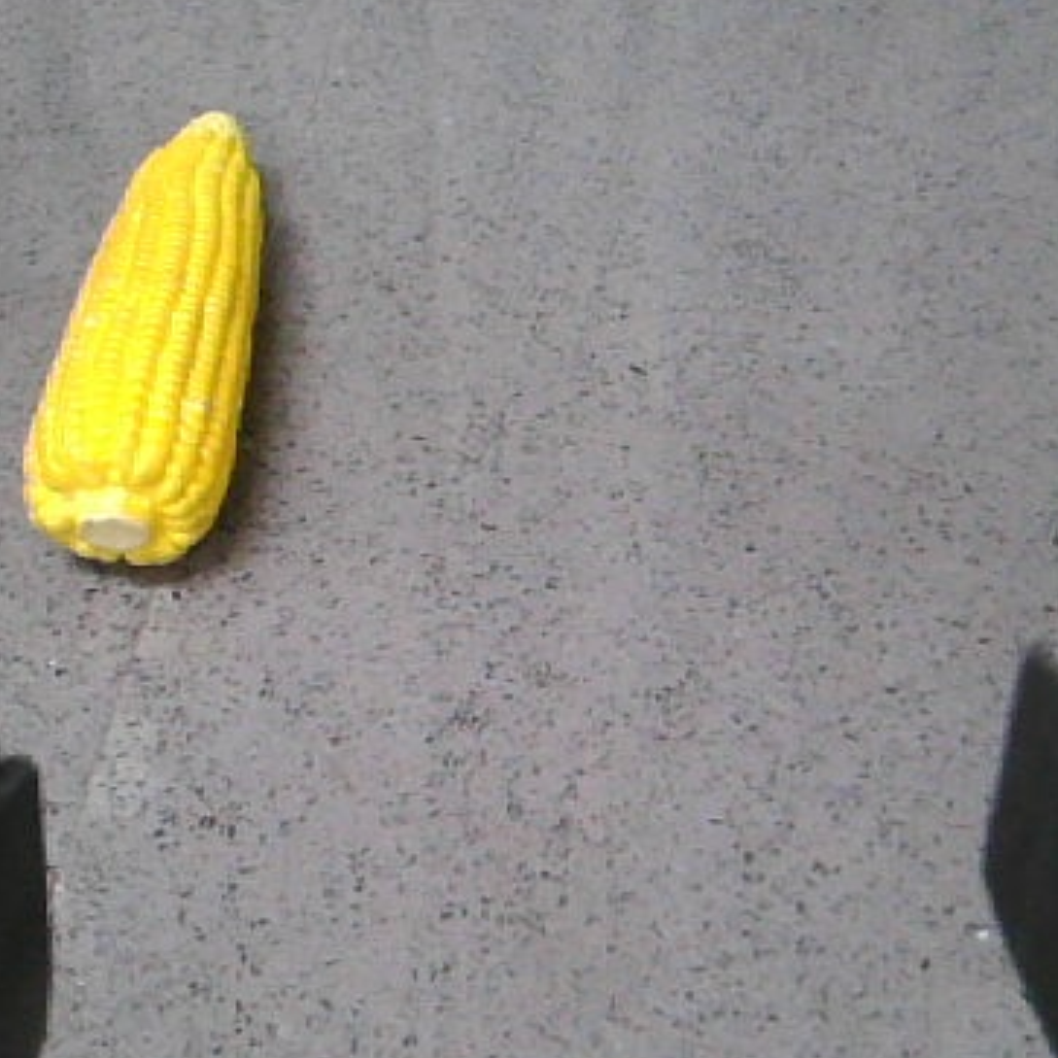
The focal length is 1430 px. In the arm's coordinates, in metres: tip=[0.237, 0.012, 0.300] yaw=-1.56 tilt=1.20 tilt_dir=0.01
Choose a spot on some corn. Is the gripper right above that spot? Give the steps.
Corn: at (129, 453)
Going straight down, the gripper lands: below the image
Gap right in the image ~ -0.090 m
Gap up in the image ~ 0.189 m
Image right, in the arm's axes = (cos(yaw), sin(yaw)) = (cos(-1.56), sin(-1.56)) = (0.011, -1.000)
Image up, in the arm's axes = (-sin(yaw), cos(yaw)) = (1.000, 0.011)
Move = gap right * image right + gap up * image up = -0.090 * (0.011, -1.000) + 0.189 * (1.000, 0.011) = (0.188, 0.092) m
Target = tip + move = (0.237, 0.012) + (0.188, 0.092) = (0.425, 0.104) m
Distance to move = sqrt(0.188**2 + 0.092**2) = 0.209 m
Lined up (within 0.02 m)? 0.209 >= 0.02, so no
